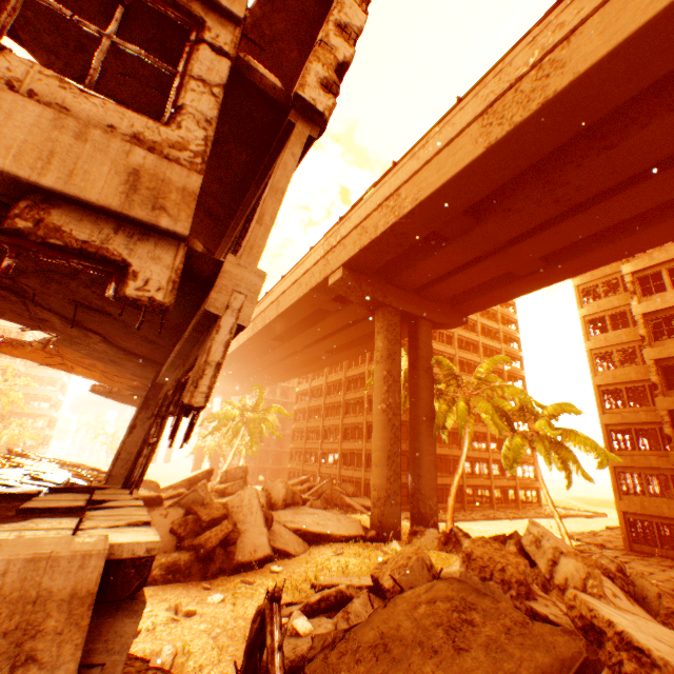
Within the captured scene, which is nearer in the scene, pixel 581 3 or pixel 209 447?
pixel 581 3

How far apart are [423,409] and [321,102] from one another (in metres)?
19.3

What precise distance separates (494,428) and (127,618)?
917 inches

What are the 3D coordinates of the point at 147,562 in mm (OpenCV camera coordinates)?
(-1330, 1589, 2371)

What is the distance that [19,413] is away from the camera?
53281mm

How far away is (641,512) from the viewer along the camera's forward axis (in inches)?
903

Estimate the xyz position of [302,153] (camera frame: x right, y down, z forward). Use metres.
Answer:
(-0.50, -2.70, 4.95)

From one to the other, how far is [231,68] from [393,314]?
19.0 m

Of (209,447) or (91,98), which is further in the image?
(209,447)

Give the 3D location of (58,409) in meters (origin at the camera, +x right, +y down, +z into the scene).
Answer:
(-49.41, 12.80, 59.78)

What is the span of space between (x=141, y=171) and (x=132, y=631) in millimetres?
3521

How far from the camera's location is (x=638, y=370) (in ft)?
81.8

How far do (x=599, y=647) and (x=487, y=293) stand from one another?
20656mm

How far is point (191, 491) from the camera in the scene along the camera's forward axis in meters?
13.3

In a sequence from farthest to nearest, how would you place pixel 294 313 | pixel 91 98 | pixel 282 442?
pixel 282 442
pixel 294 313
pixel 91 98

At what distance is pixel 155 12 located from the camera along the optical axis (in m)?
4.02

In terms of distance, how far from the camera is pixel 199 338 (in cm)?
409

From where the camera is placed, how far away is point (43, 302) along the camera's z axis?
201 inches

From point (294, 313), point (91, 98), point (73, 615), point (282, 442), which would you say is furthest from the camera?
point (282, 442)

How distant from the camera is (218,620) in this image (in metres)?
8.13

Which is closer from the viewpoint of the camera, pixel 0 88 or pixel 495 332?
pixel 0 88

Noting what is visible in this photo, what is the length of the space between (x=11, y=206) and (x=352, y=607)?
8.86m

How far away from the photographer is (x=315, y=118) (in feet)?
15.4
